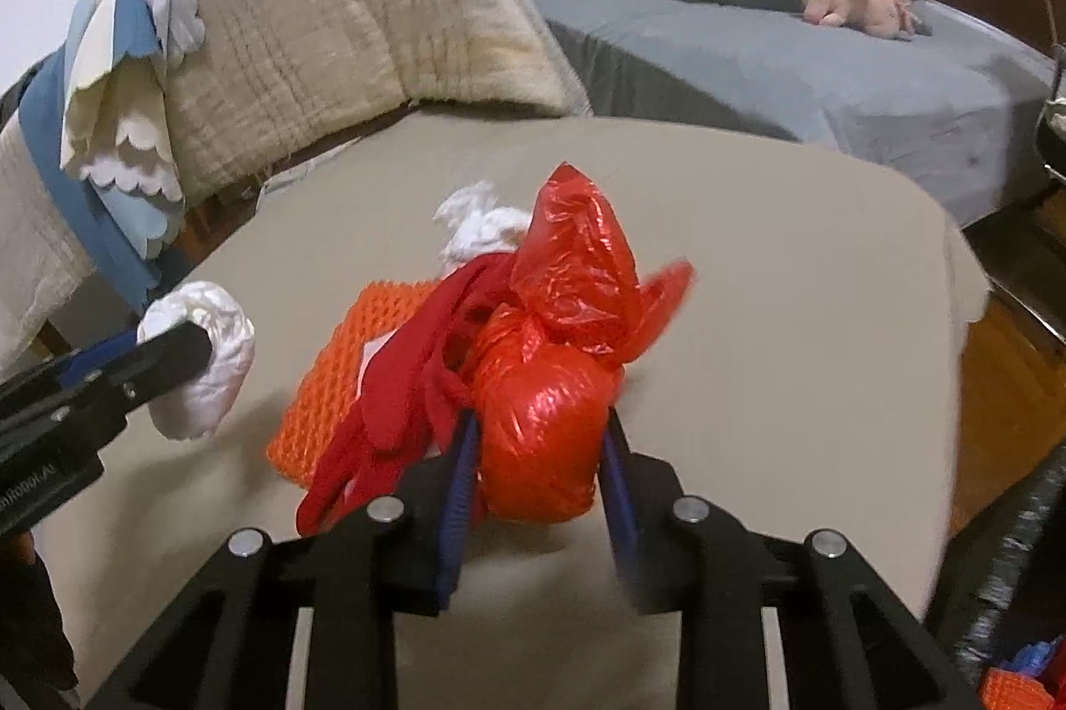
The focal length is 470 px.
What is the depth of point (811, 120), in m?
0.473
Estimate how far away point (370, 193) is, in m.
0.377
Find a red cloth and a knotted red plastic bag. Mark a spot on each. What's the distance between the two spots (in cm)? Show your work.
Red cloth: pixel (411, 403), depth ≈ 15.5 cm
Knotted red plastic bag: pixel (542, 369), depth ≈ 11.5 cm
Gap in the image plane ≈ 4.8 cm
Depth gap = 15.5 − 11.5 = 4.0 cm
Distance = √(gap in the image plane² + depth gap²) = √(4.8² + 4.0²) = 6.2 cm
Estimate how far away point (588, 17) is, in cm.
99.9
